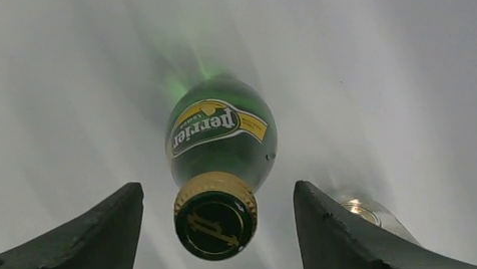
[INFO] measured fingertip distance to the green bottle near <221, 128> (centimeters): 3.8
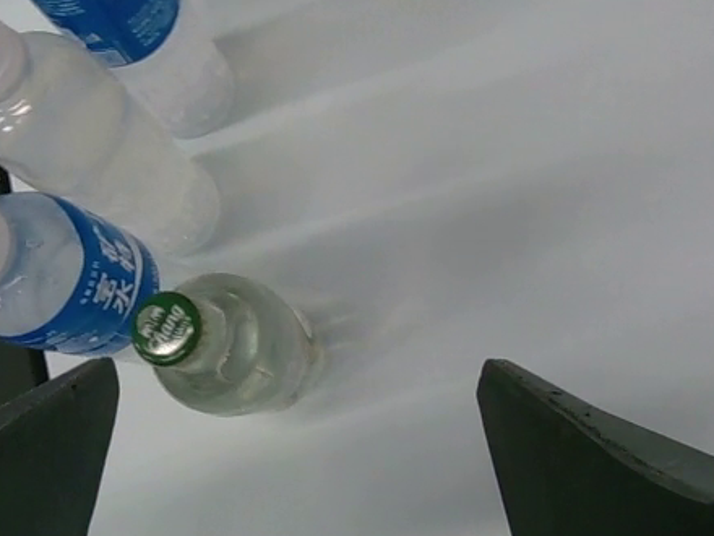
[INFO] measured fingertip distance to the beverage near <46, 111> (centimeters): 16.7
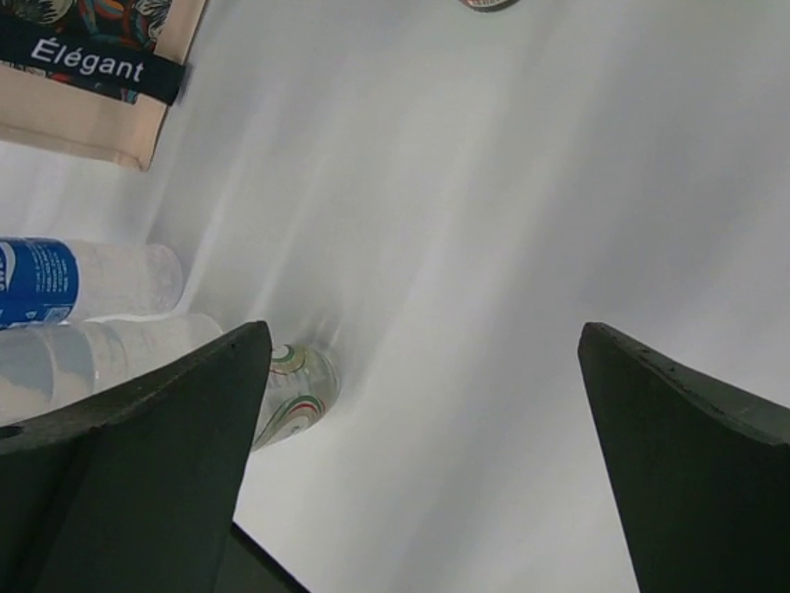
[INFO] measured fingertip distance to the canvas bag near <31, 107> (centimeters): 44.0
